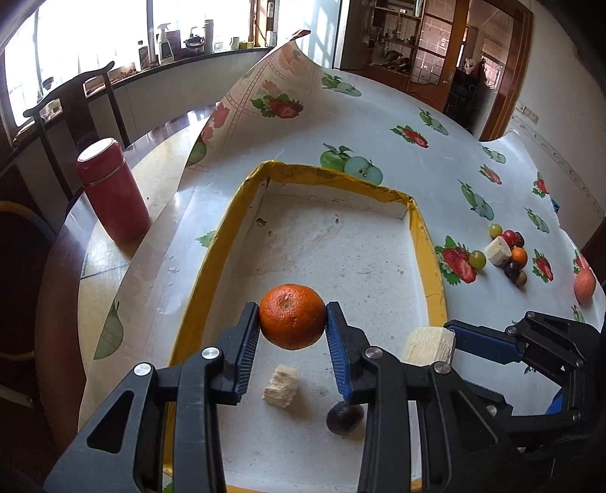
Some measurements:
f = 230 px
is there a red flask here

Yes

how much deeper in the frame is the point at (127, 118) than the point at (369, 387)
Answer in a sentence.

Seen from the camera, the point at (127, 118) lies further off than the point at (369, 387) by about 71.6 cm.

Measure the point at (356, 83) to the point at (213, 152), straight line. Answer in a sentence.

Going straight from the point at (356, 83) to the point at (213, 152) covers 38.3 cm.

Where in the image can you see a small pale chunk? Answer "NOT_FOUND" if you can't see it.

(281, 386)

